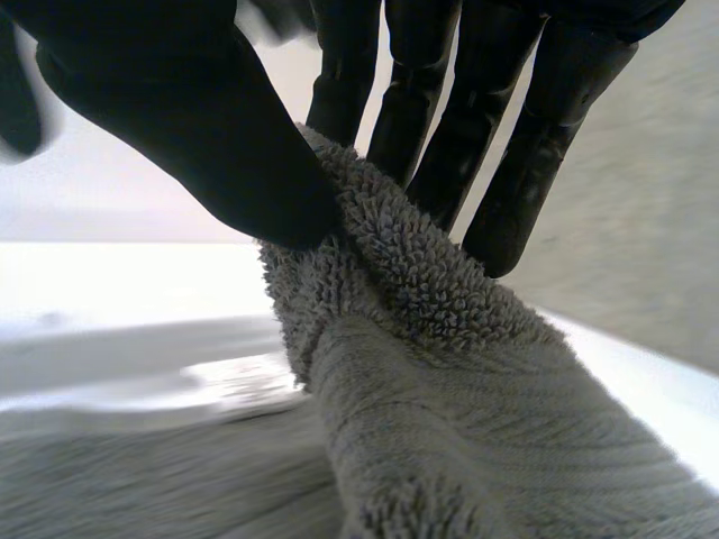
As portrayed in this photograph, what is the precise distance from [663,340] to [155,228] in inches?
26.42

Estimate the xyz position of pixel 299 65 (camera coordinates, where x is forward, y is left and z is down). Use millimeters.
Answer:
(656, 83, -298)

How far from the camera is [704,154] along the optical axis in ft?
1.63

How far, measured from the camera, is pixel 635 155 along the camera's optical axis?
54.8cm

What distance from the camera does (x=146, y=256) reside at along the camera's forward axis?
0.55 meters

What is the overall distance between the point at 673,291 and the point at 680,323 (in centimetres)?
3.9

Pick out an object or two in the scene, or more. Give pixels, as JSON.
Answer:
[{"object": "towel", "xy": [448, 381]}]

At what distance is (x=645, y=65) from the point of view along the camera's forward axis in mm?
537

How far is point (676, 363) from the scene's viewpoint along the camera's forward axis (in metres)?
0.51

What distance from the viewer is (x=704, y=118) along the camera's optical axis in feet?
1.63

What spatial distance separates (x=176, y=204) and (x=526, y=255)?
51.0 cm

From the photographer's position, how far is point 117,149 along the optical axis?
1.819 ft

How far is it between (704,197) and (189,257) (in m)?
0.62

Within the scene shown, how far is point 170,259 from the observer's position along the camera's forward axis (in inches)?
21.69

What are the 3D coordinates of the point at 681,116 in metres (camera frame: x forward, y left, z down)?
(0.512, -0.381, -0.175)
